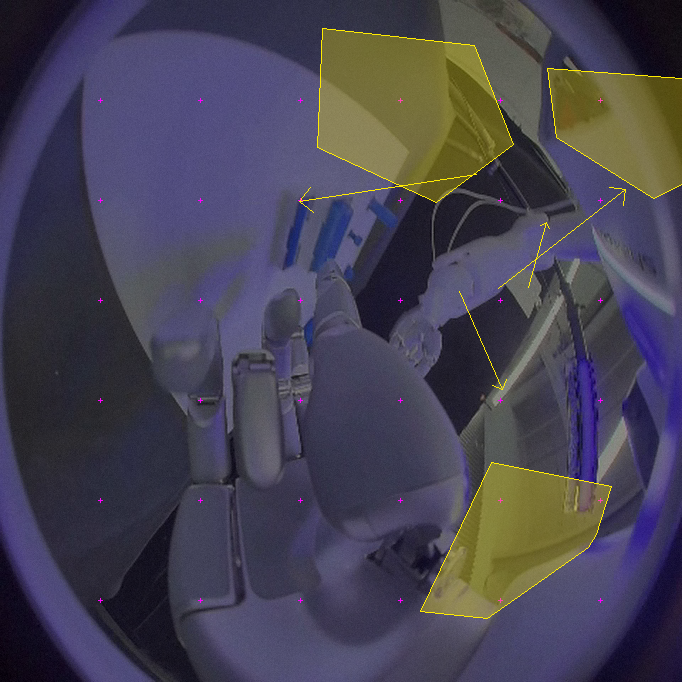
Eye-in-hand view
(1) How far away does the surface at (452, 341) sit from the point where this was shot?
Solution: 98.0 cm
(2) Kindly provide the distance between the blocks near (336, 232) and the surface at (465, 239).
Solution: 72.1 cm
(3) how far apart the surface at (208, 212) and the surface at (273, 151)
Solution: 4.5 cm
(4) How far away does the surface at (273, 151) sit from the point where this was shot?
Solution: 8.5 cm
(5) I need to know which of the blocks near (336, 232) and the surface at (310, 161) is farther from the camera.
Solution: the blocks near (336, 232)
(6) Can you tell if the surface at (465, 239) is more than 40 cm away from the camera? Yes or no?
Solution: yes
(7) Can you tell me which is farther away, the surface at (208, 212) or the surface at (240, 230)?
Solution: the surface at (240, 230)
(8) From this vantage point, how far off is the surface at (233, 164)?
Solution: 7.1 cm
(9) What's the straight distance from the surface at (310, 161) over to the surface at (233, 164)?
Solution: 6.2 cm
